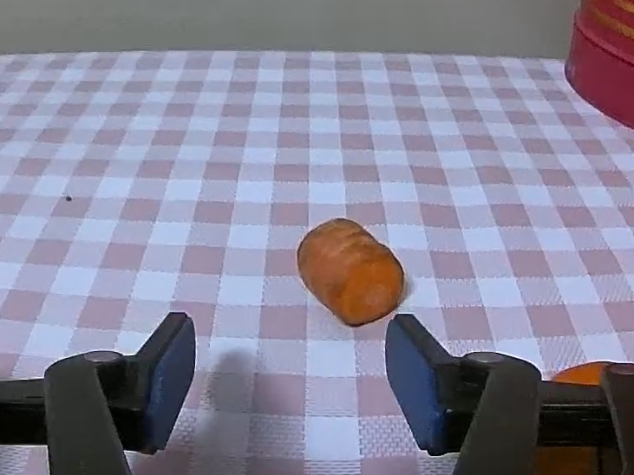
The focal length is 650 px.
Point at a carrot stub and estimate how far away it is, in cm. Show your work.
Location: (349, 281)
Edge pixels: (319, 303), (381, 241)
Span in the image = √((381 − 319)² + (303 − 241)²) = 88 px
Actual span ≈ 2.7 cm
Depth = focal length × actual span / span in the image = 650 × 2.7 / 88 = 19.9 cm
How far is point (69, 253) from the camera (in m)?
0.229
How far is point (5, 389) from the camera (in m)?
0.091
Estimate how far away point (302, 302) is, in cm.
20.9
